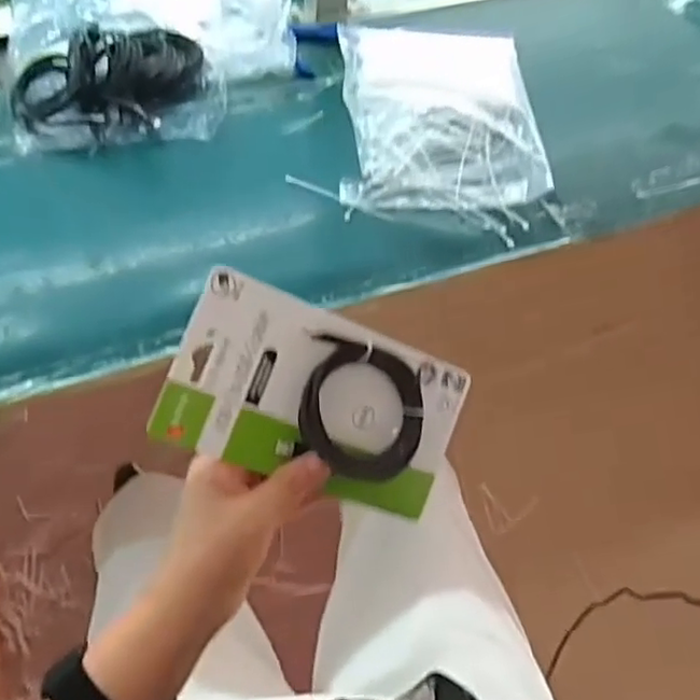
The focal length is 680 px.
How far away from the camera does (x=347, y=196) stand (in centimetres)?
64.2

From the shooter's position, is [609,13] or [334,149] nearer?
[334,149]

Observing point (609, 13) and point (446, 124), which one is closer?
point (446, 124)

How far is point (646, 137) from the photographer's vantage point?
0.706m

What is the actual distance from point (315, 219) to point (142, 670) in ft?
1.344

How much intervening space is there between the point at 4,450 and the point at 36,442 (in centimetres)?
5.5

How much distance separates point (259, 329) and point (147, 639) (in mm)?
173

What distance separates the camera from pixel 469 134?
0.684m

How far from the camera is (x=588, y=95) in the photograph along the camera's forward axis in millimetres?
744

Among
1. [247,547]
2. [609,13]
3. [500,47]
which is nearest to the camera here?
[247,547]

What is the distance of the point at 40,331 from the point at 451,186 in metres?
0.385

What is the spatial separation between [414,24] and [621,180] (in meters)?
0.330

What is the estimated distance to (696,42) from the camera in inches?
31.12

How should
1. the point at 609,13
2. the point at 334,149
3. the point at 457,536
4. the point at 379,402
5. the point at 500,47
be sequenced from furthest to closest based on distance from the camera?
the point at 609,13
the point at 500,47
the point at 334,149
the point at 457,536
the point at 379,402

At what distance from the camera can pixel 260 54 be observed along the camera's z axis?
28.35 inches

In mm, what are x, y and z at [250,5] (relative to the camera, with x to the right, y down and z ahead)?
(-111, -382, 756)

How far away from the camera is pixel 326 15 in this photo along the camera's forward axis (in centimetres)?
80.3

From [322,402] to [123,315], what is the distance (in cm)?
23.3

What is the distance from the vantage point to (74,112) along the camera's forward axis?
2.249 feet

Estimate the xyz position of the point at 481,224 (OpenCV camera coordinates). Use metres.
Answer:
(0.122, -0.116, 0.631)

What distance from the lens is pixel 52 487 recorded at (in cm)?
126.9

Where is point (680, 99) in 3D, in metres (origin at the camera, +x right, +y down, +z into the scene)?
(0.351, -0.267, 0.725)
